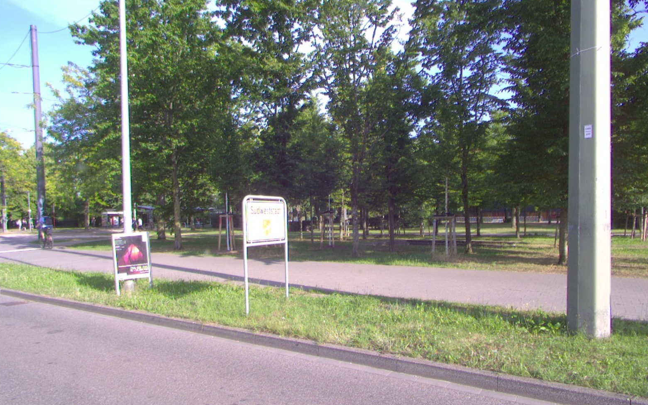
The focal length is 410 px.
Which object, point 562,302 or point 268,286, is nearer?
point 562,302

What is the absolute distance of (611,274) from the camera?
4.46m

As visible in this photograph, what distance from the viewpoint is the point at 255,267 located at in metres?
11.1

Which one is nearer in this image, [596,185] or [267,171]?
[596,185]

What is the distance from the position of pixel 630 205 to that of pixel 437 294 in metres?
5.15

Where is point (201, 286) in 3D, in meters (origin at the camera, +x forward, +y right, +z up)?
(8.18, -2.48, -1.64)

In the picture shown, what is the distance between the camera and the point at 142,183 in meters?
17.9

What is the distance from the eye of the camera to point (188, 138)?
17847mm

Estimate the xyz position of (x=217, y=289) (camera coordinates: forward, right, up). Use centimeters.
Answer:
(790, -209, -164)

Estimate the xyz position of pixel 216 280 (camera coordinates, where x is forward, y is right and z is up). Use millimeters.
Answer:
(9058, -2404, -1689)

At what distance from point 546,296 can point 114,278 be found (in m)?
9.28

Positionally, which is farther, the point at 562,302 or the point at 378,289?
the point at 378,289

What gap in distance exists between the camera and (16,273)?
11644 mm

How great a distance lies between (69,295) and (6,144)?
46.5 m

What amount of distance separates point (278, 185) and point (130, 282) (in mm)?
6524

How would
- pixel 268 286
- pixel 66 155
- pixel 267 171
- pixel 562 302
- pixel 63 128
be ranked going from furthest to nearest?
pixel 63 128 → pixel 66 155 → pixel 267 171 → pixel 268 286 → pixel 562 302

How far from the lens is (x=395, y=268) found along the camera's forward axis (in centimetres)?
1011

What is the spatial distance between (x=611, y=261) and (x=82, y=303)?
335 inches

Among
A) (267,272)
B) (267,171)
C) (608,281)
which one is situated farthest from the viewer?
(267,171)

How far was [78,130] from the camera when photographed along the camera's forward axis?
25709 millimetres

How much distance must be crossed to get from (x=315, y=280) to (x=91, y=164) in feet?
64.5

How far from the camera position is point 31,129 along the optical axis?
27447mm

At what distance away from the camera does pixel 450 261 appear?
36.4ft
